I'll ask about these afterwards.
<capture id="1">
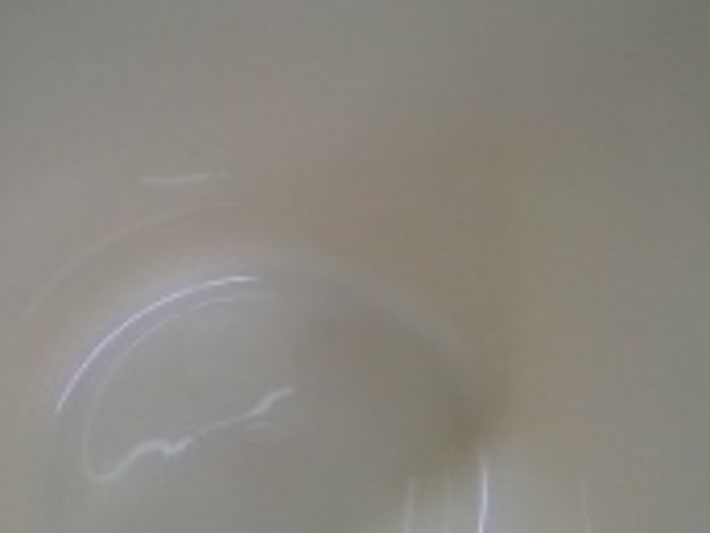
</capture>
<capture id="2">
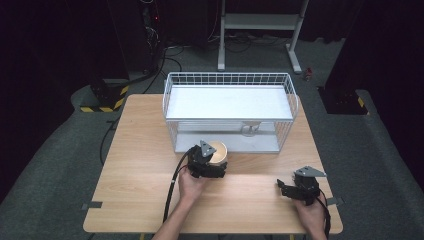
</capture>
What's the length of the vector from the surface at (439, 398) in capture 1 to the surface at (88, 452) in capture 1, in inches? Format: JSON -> {"value_in": 2.0}
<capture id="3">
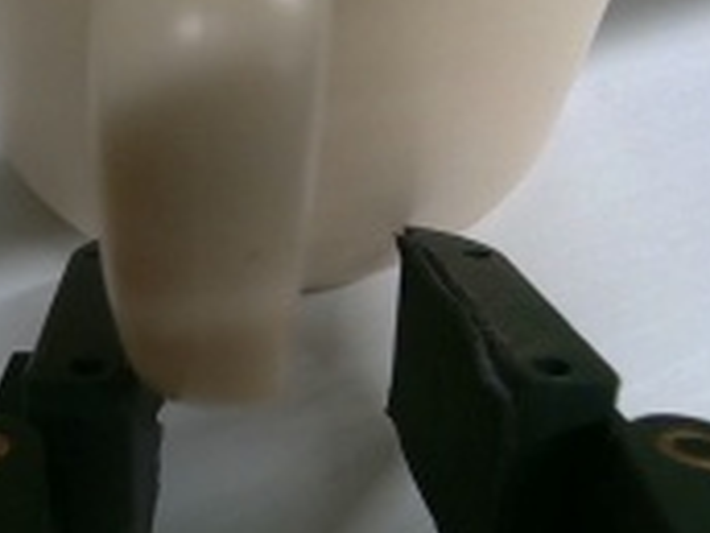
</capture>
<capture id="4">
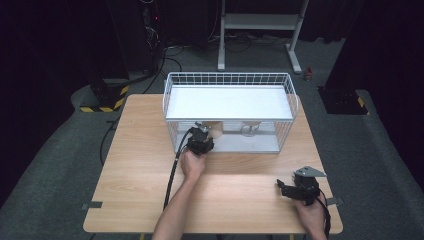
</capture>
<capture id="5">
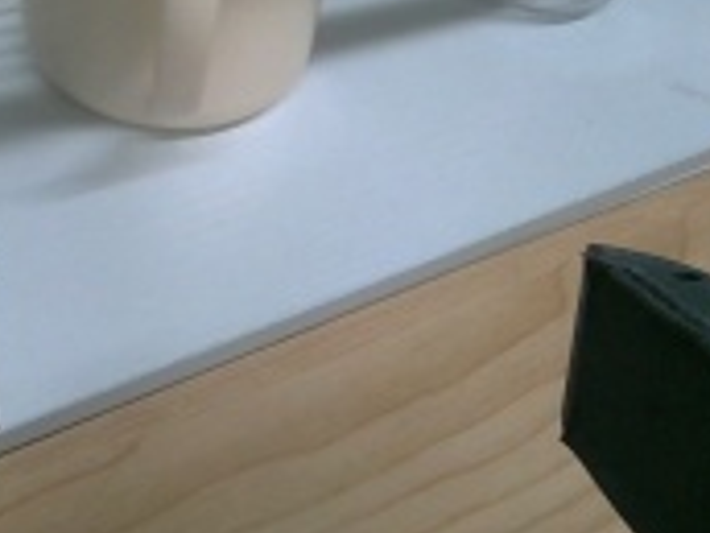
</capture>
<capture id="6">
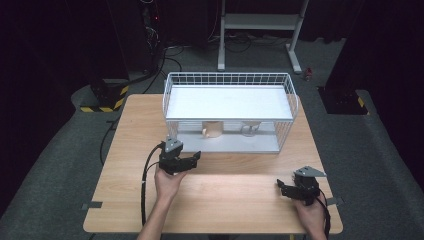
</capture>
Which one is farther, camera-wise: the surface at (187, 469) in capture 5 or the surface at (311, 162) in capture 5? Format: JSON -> {"value": "surface at (311, 162) in capture 5"}
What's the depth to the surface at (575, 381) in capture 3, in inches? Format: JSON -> {"value_in": 2.8}
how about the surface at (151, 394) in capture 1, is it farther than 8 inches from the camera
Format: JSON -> {"value": false}
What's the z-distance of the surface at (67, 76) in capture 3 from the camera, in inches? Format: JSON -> {"value_in": 3.5}
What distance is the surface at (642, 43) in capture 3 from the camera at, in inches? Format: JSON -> {"value_in": 6.0}
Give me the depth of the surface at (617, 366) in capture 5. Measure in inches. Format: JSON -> {"value_in": 3.9}
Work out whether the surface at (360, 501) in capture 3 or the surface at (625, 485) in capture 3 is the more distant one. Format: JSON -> {"value": "surface at (360, 501) in capture 3"}
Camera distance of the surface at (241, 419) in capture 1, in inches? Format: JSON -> {"value_in": 5.0}
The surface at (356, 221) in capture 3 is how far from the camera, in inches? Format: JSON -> {"value_in": 4.0}
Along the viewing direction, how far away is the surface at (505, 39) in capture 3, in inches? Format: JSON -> {"value_in": 3.7}
